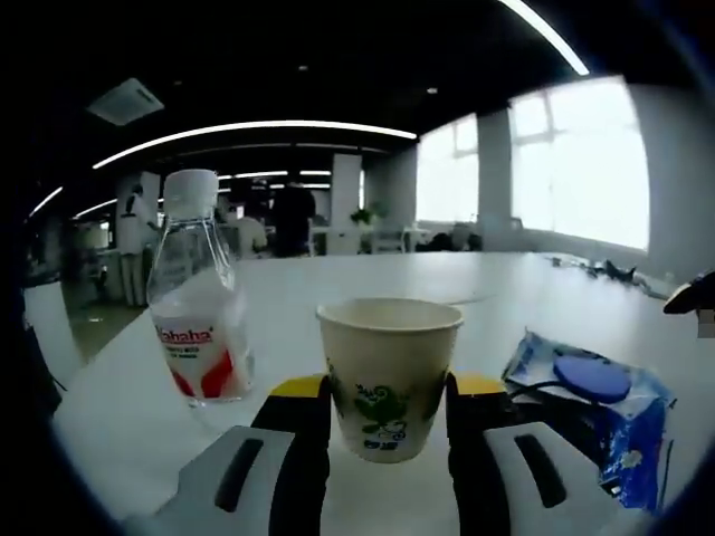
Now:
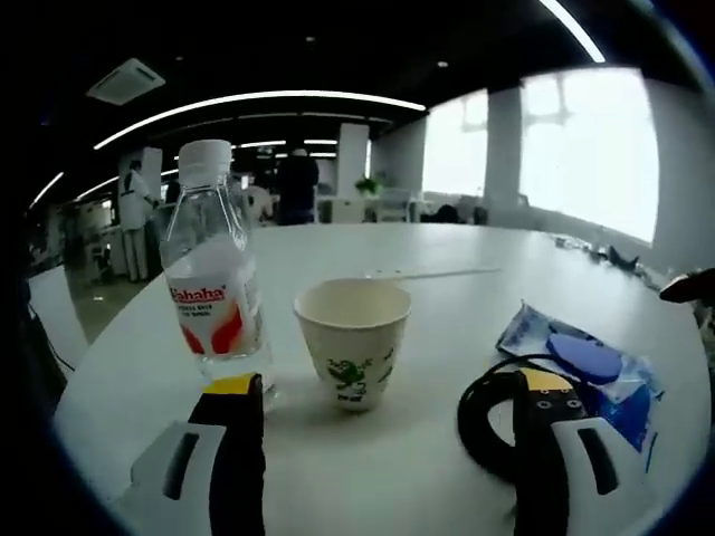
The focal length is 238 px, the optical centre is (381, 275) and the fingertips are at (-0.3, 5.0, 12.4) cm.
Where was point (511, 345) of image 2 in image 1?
[517, 375]
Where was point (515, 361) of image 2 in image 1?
[525, 391]
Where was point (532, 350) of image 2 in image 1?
[540, 377]
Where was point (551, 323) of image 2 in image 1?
[557, 347]
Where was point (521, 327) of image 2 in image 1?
[526, 355]
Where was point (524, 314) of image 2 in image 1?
[528, 341]
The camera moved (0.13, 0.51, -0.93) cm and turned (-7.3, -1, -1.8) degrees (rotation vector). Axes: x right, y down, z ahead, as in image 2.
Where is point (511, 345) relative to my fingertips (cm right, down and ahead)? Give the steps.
Match in image 1: (517, 375)
Lens distortion: too large to triangulate
Estimated depth ~ 21.2 cm
Right of the camera ~ 13.4 cm
Down from the camera ~ 7.3 cm
Offset = (right, down, depth) - fingertips = (13.4, 7.3, 21.2) - (-0.3, 5.0, 12.4) = (13.7, 2.3, 8.8) cm
Would the fingertips close on that exact spot? no
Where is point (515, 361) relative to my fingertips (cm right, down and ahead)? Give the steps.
Match in image 1: (525, 391)
Lens distortion: too large to triangulate
Estimated depth ~ 17.0 cm
Right of the camera ~ 11.5 cm
Down from the camera ~ 7.3 cm
Offset = (right, down, depth) - fingertips = (11.5, 7.3, 17.0) - (-0.3, 5.0, 12.4) = (11.8, 2.3, 4.6) cm
Would the fingertips close on that exact spot? no
